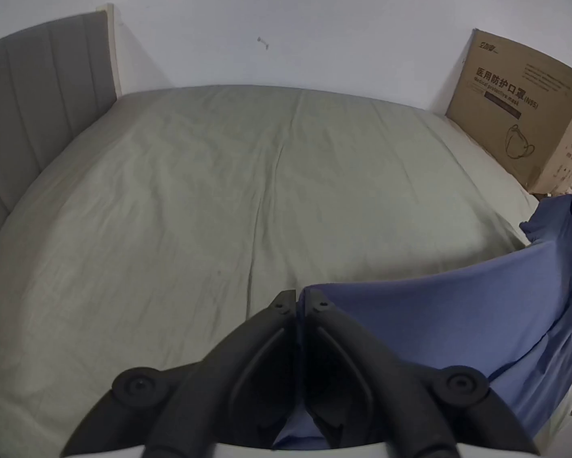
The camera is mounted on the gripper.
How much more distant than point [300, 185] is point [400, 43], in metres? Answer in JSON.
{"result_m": 0.252}
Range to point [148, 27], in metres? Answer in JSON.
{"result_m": 0.501}
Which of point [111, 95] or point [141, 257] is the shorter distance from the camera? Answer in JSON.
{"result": "point [141, 257]"}
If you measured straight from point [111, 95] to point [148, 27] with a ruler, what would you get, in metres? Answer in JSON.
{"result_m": 0.284}
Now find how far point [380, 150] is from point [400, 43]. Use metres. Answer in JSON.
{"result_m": 0.603}
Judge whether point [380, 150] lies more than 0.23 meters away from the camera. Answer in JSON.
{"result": true}
